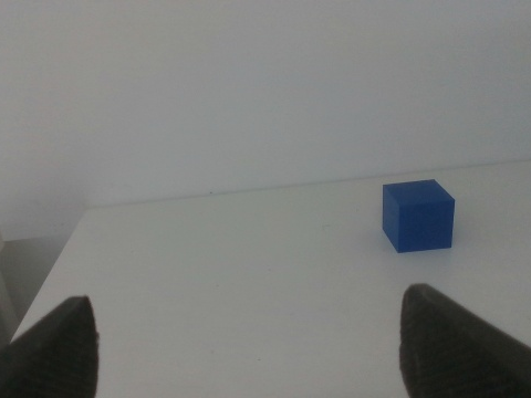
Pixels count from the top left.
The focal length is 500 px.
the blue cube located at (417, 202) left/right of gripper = right
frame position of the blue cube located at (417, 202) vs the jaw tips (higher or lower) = higher
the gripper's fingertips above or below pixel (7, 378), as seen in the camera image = above
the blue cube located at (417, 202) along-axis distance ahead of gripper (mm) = 327
